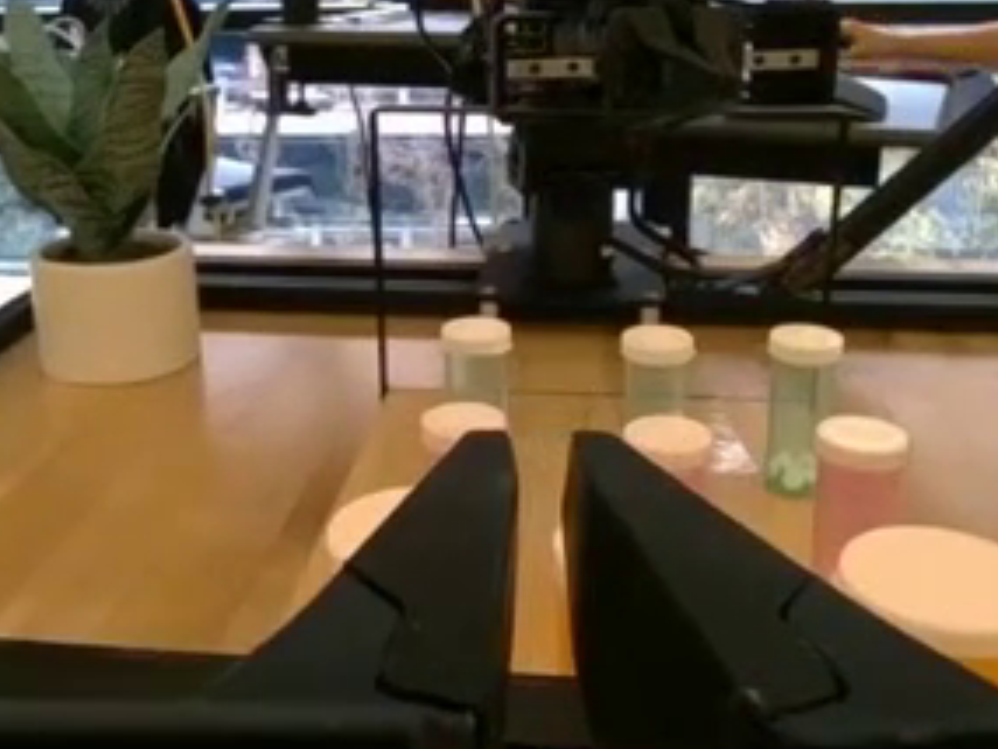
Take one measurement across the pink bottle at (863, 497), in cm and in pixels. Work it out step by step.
Physical size: about 2.5 cm
Edges: (818, 495), (902, 499)
Apparent size = sqrt((902 - 818)^2 + (499 - 495)^2) = 84 px
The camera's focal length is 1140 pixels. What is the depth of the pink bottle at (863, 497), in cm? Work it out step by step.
Distance = focal length * physical size / apparent size = 1140 * 2.5 / 84 = 33.9 cm
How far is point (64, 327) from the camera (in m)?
0.68
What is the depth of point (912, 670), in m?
0.06
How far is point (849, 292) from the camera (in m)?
0.78
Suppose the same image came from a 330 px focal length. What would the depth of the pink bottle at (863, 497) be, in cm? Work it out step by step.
Distance = focal length * physical size / apparent size = 330 * 2.5 / 84 = 9.8 cm
